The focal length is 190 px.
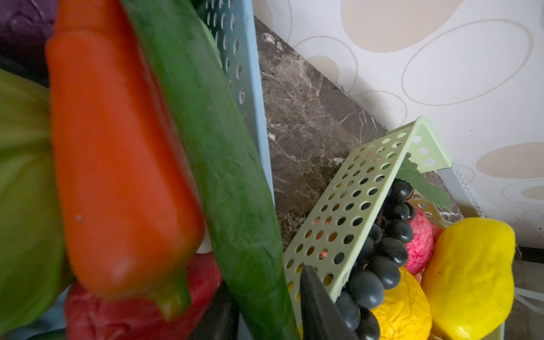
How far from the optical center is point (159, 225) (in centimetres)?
6.0

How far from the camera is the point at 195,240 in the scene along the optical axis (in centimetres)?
6.8

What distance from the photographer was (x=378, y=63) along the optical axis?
0.780ft

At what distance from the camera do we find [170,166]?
2.69 inches

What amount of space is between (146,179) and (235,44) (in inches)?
3.64

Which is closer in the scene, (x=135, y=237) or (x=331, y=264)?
(x=135, y=237)

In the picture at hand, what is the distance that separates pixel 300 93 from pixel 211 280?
7.88 inches

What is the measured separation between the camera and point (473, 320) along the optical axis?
15.0 cm

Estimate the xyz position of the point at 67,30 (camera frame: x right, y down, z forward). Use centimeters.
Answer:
(-7.6, -4.9, 7.2)

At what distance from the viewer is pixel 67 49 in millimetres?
69

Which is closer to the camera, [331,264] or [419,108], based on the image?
[331,264]

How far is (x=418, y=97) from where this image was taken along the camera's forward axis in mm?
261

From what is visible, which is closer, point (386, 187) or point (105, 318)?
point (105, 318)

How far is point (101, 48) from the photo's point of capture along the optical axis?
72 millimetres

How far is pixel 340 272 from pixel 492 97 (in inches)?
11.70

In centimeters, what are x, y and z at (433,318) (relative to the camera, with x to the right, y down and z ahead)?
(13.6, 11.5, 15.8)

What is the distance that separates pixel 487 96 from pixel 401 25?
0.474ft
